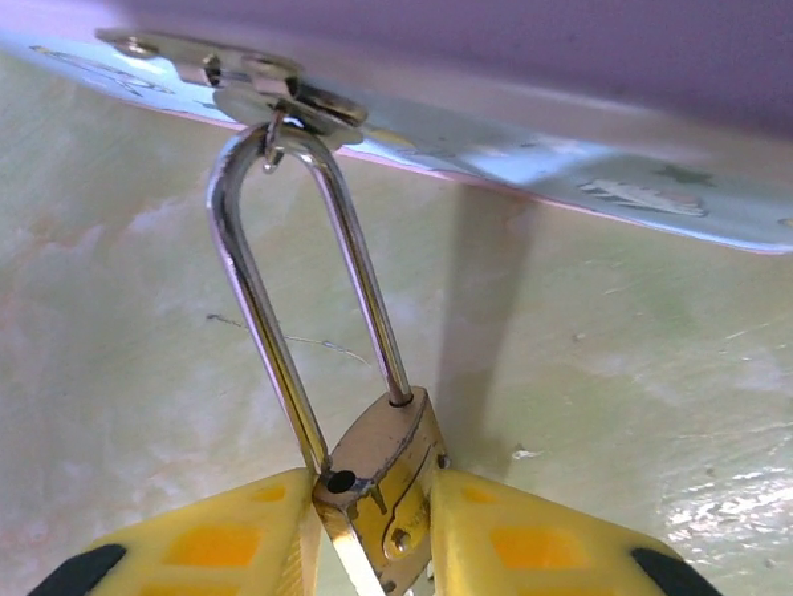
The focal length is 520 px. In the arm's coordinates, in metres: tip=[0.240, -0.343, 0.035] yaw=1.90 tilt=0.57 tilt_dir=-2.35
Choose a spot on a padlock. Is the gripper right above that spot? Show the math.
Padlock: at (378, 491)
Going straight down, the gripper lands at: (374, 462)
Offset right in the picture ≈ 0.004 m
Offset up in the picture ≈ 0.000 m
Picture right, in the arm's axes = (cos(yaw), sin(yaw)) = (cos(1.90), sin(1.90)) = (-0.323, 0.946)
Picture up, in the arm's axes = (-sin(yaw), cos(yaw)) = (-0.946, -0.323)
Move = offset right * picture right + offset up * picture up = 0.004 * (-0.323, 0.946) + 0.000 * (-0.946, -0.323) = (-0.001, 0.004) m
Target = tip + move = (0.240, -0.343) + (-0.001, 0.004) = (0.239, -0.339) m
Length of the move = sqrt((-0.001)^2 + 0.004^2) = 0.004 m
Lined up (within 0.02 m)? 0.004 < 0.02, so yes
